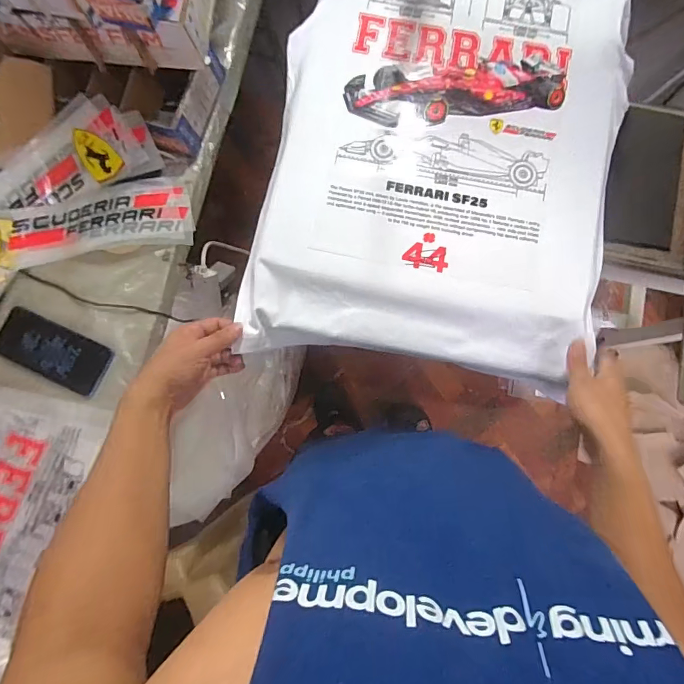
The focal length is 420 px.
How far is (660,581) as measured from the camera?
356mm

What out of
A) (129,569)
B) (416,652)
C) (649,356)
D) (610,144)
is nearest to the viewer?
(416,652)

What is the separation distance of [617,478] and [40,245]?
874mm

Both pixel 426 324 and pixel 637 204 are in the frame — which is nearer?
pixel 426 324

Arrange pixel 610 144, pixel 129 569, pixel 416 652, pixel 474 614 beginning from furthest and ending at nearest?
pixel 610 144
pixel 129 569
pixel 474 614
pixel 416 652

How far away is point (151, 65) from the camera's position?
63.5cm

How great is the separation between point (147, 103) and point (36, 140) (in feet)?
0.534

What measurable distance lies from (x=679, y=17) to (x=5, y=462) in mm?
1562

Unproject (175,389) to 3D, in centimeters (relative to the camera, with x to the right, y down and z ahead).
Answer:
(-17.2, 4.8, 48.5)

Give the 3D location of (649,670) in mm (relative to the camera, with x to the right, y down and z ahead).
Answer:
(145, 153, 186)

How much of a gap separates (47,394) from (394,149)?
0.638 meters

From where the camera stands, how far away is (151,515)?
42.1 cm

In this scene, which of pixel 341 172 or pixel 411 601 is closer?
pixel 411 601

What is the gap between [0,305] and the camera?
737 mm

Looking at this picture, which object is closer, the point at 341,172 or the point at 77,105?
the point at 341,172

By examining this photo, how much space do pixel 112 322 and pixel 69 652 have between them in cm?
49.3

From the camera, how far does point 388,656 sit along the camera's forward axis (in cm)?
19.2

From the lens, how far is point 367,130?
549 millimetres

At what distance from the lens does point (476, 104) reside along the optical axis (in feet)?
1.759

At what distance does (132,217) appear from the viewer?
703mm

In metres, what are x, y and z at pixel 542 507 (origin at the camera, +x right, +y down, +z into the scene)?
(0.176, 0.142, 0.350)

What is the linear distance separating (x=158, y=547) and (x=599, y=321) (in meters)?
1.244

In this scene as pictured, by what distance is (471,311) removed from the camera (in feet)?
1.674
